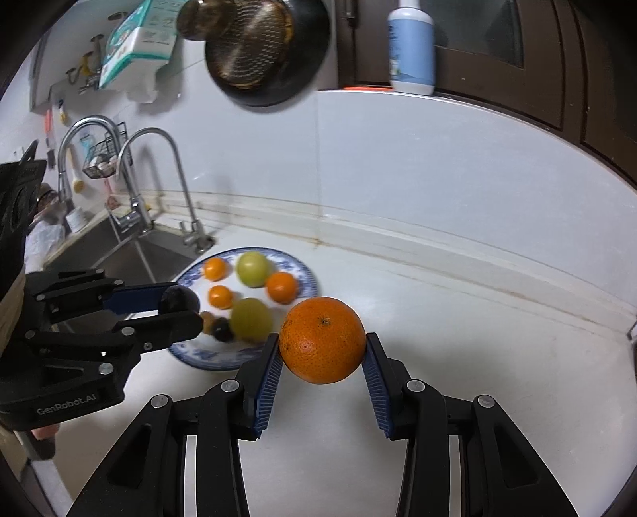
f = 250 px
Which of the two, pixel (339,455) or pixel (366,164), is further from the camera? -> Pixel (366,164).
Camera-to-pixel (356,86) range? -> ~29.5 cm.
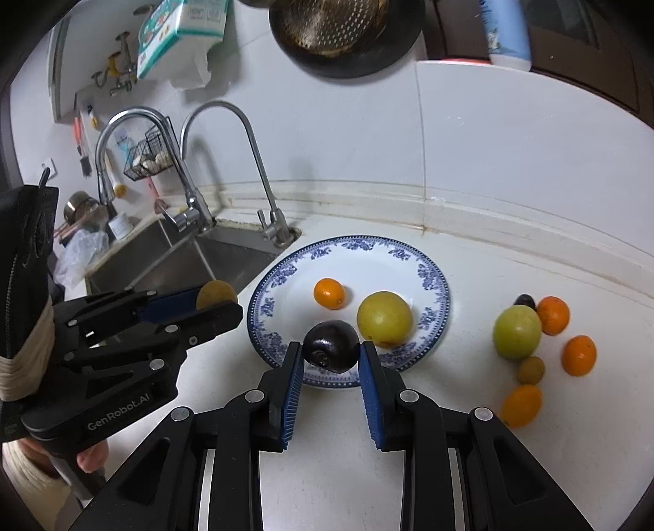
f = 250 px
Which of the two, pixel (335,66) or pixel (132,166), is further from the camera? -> Pixel (132,166).
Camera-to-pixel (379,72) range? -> ~24.4 cm.
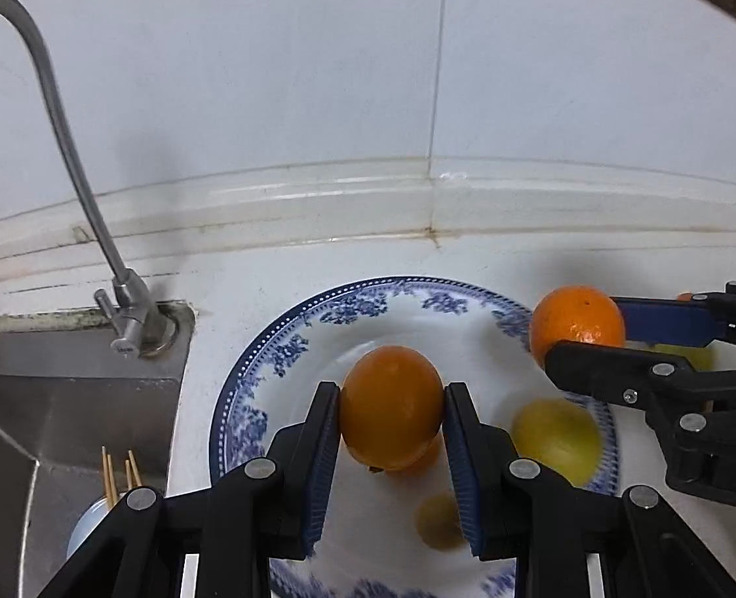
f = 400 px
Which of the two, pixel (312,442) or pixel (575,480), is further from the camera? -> Pixel (575,480).
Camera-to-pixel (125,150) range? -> ~25.8 cm.
